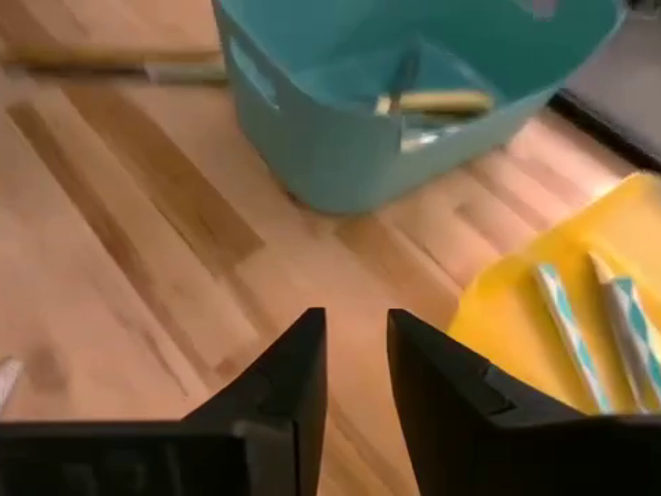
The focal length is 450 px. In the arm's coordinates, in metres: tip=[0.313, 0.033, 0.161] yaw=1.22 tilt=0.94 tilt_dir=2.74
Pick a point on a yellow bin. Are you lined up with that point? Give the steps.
Yellow bin: at (643, 262)
Where the gripper would land if it went straight down: (317, 445)
Gap right in the image: about 0.258 m
Gap up in the image: about 0.138 m
Image right, in the arm's axes = (cos(yaw), sin(yaw)) = (cos(1.22), sin(1.22)) = (0.344, 0.939)
Image up, in the arm's axes = (-sin(yaw), cos(yaw)) = (-0.939, 0.344)
Move = gap right * image right + gap up * image up = 0.258 * (0.344, 0.939) + 0.138 * (-0.939, 0.344) = (-0.041, 0.290) m
Goal = tip + move = (0.313, 0.033) + (-0.041, 0.290) = (0.272, 0.323) m
Distance to move = sqrt((-0.041)^2 + 0.290^2) = 0.293 m
Lined up (within 0.02 m)? 0.293 >= 0.02, so no
